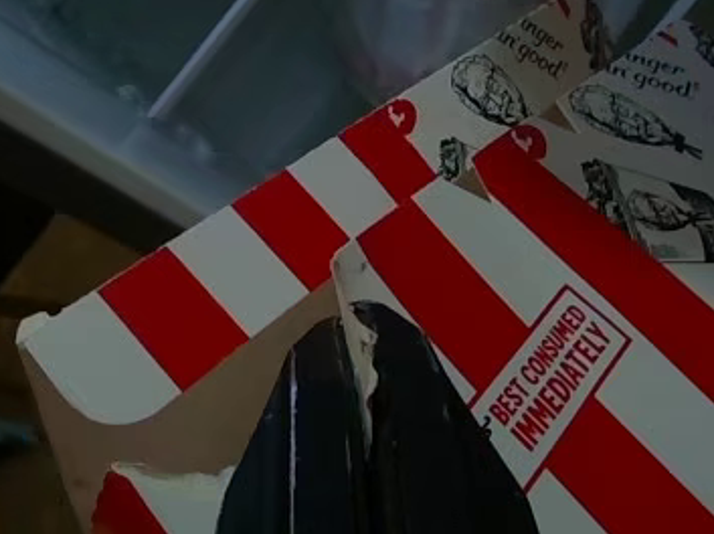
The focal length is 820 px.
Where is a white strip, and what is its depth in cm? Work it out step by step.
Pixel: (90, 354)
Opposite edges: (58, 316), (140, 417)
Span in the image = sqrt((140 - 58)^2 + (417 - 316)^2) = 130 px
Real span ≈ 2.0 cm
Distance = focal length * real span / span in the image = 820 * 2.0 / 130 = 12.6 cm
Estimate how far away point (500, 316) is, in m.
0.137
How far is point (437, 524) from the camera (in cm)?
7.2
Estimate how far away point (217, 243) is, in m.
0.138
